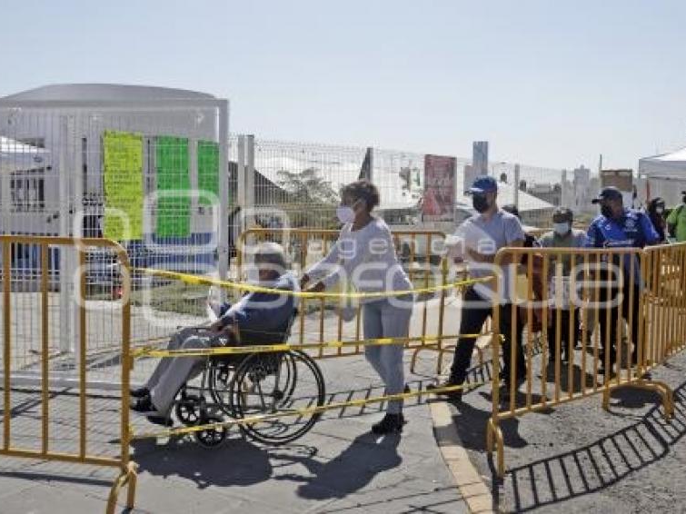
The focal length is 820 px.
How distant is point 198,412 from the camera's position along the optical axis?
215 inches

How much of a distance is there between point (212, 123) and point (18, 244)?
2098 mm

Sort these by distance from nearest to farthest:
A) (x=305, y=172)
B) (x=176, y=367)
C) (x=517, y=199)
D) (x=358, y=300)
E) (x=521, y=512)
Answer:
1. (x=521, y=512)
2. (x=176, y=367)
3. (x=358, y=300)
4. (x=305, y=172)
5. (x=517, y=199)

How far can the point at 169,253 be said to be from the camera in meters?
7.16

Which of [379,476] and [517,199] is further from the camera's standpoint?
[517,199]

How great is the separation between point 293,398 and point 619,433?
250cm

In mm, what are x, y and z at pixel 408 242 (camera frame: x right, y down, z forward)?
(901, -194, 11352)

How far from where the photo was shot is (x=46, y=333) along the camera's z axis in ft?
15.6

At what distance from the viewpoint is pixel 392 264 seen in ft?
20.2

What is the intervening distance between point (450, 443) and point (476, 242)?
1870mm

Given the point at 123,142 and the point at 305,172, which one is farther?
the point at 305,172

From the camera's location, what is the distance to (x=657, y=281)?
752 cm

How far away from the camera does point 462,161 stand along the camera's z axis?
15.3m

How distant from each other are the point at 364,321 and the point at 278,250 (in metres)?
0.93

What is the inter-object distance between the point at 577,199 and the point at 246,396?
1668cm

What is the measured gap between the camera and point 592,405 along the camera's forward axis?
22.5 ft

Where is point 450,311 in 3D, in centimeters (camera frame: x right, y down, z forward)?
(152, 78, 1168)

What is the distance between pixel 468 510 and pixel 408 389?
266cm

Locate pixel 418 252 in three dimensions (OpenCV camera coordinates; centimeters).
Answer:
(103, -7, 1127)

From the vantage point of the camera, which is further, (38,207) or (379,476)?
(38,207)

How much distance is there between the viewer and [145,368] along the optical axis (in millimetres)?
7558

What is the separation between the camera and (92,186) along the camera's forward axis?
7.06 metres

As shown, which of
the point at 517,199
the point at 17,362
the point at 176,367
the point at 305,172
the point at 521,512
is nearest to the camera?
the point at 521,512
